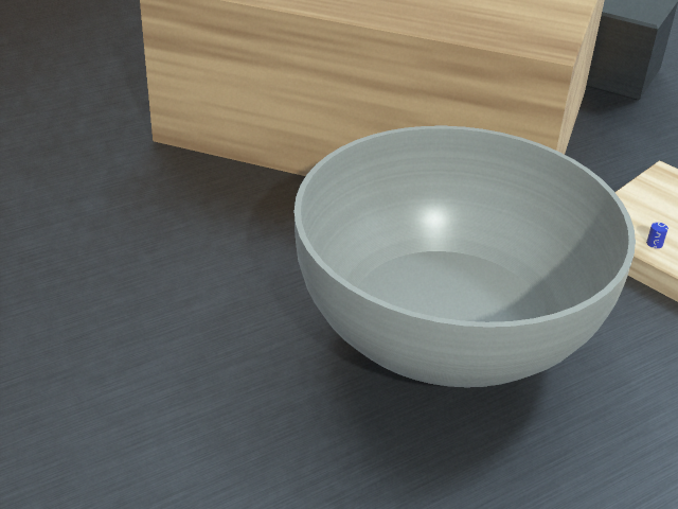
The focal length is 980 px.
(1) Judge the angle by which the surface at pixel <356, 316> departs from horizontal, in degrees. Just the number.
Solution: 85
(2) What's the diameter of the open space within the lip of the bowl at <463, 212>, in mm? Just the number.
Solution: 85
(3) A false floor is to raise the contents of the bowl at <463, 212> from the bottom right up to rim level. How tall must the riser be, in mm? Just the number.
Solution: 34
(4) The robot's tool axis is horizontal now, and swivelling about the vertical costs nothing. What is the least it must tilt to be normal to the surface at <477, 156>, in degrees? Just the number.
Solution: 5
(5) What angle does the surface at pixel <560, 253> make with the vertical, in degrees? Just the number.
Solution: 35
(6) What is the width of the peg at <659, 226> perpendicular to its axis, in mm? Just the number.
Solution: 5
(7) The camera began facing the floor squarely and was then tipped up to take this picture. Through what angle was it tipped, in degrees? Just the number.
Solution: 52
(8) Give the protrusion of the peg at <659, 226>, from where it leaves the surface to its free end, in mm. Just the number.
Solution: 6
